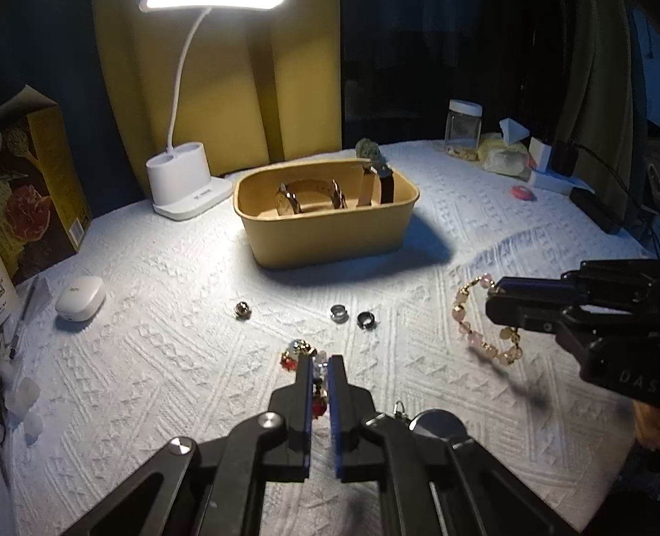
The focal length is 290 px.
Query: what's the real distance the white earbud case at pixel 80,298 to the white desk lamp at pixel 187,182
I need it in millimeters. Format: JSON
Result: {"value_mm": 216}
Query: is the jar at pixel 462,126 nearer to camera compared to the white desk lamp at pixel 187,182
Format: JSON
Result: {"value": false}
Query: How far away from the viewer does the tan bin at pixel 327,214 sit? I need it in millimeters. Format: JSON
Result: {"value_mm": 216}
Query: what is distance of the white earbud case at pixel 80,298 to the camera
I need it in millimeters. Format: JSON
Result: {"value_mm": 190}
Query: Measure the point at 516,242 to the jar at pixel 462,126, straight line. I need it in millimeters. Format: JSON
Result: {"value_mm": 294}
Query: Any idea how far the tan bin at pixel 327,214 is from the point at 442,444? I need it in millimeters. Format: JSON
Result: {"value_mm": 177}
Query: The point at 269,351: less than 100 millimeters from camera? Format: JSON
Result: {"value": false}
